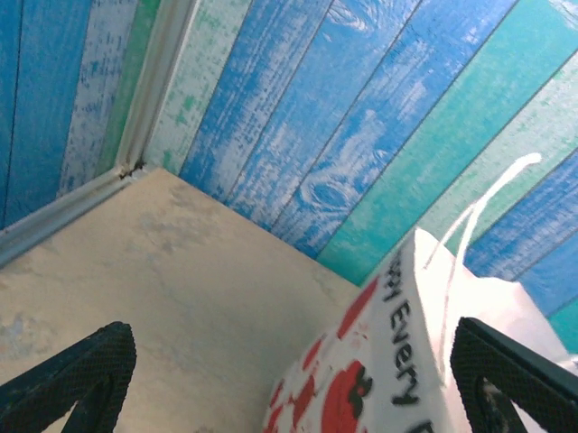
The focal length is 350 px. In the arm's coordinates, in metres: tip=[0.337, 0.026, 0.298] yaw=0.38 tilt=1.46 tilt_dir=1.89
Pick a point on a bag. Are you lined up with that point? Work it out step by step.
Bag: pixel (374, 374)
Spot straight below the gripper: below the picture
Gap right in the picture ≈ 0.092 m
Gap up in the picture ≈ 0.056 m
Picture right, in the arm's axes = (cos(yaw), sin(yaw)) = (cos(0.38), sin(0.38)) = (0.929, 0.371)
Picture up, in the arm's axes = (-sin(yaw), cos(yaw)) = (-0.371, 0.929)
Move = gap right * picture right + gap up * picture up = 0.092 * (0.929, 0.371) + 0.056 * (-0.371, 0.929) = (0.065, 0.086) m
New position = tip + move = (0.337, 0.026) + (0.065, 0.086) = (0.402, 0.112) m
Distance to move = sqrt(0.065^2 + 0.086^2) = 0.108 m
Lined up (within 0.02 m)? 0.108 >= 0.02, so no
